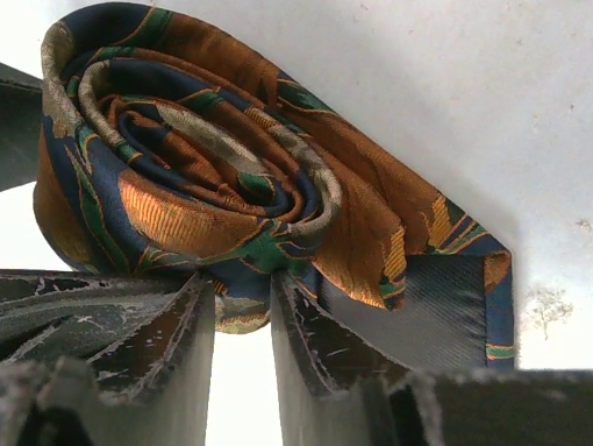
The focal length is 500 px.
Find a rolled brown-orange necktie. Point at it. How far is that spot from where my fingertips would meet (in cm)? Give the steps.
Where the fingertips would meet: pixel (240, 280), depth ≈ 14.9 cm
Rolled brown-orange necktie: pixel (200, 171), depth ≈ 12.5 cm
Ahead = object depth − fingertip depth = 12.5 − 14.9 = -2.4 cm
Right of the fingertips ≈ -1.0 cm
Down from the fingertips ≈ -3.0 cm
Straight-line distance = √(ahead² + right² + down²) = √((-2.4)² + (-1.0)² + (-3.0)²) = 4.0 cm
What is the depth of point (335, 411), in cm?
5.4
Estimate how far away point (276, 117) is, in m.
0.150
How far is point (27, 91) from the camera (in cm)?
16.4
